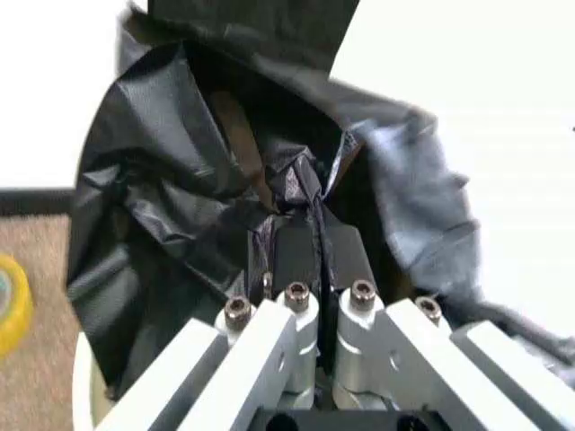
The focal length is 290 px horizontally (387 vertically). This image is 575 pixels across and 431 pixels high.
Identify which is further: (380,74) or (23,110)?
(380,74)

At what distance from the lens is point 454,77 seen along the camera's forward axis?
68.0 centimetres

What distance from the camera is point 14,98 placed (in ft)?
1.201

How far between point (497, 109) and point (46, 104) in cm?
80.0

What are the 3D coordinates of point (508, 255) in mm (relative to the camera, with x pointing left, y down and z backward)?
(-465, 59, -606)

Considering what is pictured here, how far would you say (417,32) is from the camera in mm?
597

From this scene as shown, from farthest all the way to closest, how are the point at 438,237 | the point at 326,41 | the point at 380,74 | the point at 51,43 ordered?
the point at 380,74, the point at 326,41, the point at 51,43, the point at 438,237

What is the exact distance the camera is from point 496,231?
62.5 cm

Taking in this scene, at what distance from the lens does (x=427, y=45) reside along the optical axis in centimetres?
63.0

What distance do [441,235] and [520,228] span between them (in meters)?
0.562

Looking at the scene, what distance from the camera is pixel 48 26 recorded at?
0.341 metres

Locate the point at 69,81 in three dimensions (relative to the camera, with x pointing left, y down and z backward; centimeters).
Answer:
(28.8, -13.6, -38.1)

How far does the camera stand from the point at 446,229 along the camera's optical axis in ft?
0.567

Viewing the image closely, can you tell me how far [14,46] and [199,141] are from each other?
1.183 feet

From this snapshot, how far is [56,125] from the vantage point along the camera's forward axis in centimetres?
40.4

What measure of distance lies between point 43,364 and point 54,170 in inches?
8.54

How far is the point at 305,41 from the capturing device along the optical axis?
1.511 feet

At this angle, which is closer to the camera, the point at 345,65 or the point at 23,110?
the point at 23,110

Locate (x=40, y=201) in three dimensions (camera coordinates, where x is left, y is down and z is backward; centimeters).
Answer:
(38.6, -1.9, -45.1)

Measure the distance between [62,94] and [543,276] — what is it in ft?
2.762

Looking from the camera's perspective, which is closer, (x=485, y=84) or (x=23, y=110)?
(x=23, y=110)

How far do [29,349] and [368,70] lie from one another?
2.262ft

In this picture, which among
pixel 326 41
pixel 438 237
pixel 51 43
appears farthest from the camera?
pixel 326 41
